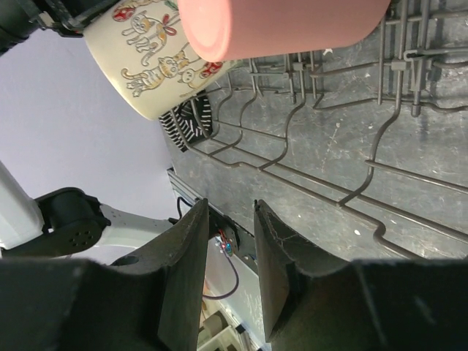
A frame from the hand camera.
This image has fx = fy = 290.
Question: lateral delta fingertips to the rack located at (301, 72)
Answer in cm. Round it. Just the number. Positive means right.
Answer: 7

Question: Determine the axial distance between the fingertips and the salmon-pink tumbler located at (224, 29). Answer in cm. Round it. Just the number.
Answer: 8

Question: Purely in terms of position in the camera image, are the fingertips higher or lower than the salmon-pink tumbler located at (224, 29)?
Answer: lower

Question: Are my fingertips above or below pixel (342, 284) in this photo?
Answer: above

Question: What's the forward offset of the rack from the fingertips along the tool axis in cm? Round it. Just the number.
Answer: 19

